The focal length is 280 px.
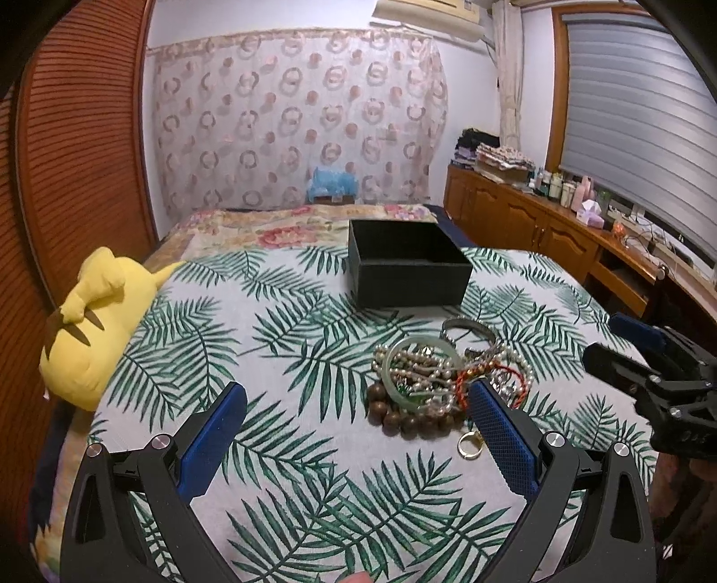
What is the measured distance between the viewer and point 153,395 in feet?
0.620

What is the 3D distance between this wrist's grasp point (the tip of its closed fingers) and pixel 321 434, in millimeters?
86

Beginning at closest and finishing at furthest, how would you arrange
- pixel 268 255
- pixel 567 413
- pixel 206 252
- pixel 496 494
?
pixel 496 494
pixel 567 413
pixel 268 255
pixel 206 252

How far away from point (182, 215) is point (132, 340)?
7.072 feet

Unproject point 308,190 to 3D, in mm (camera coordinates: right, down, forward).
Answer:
(-383, -890, 1984)

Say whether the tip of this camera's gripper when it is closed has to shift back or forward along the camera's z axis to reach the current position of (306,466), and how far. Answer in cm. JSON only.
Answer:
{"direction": "forward", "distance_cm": 3.5}

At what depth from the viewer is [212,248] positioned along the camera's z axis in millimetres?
1021

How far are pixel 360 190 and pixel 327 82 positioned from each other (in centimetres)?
93.0

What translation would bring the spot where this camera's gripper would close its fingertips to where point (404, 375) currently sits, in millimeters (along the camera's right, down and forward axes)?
(38, 22, 86)

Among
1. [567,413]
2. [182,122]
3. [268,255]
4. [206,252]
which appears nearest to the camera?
[567,413]

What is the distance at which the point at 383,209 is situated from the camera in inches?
58.15

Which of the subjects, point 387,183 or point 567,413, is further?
point 387,183

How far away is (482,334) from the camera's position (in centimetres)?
28.0

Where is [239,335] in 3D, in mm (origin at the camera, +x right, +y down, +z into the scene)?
(-121, 30, 260)

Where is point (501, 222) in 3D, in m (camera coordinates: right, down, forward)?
(0.930, -0.538, 1.566)

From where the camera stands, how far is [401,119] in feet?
5.772

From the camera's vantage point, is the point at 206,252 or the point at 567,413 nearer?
the point at 567,413

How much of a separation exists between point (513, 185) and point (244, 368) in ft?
5.943

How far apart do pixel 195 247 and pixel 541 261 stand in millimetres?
1167

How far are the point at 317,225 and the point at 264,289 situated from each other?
1002 mm

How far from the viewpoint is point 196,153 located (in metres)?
1.592

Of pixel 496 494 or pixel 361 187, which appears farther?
pixel 361 187

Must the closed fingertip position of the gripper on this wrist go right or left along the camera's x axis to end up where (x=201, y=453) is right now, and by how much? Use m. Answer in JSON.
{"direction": "left", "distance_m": 0.048}

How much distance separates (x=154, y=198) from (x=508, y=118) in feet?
9.497

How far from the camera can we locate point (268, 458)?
0.166 meters

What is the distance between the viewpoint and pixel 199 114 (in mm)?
1415

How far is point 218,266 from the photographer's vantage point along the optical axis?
0.367 metres
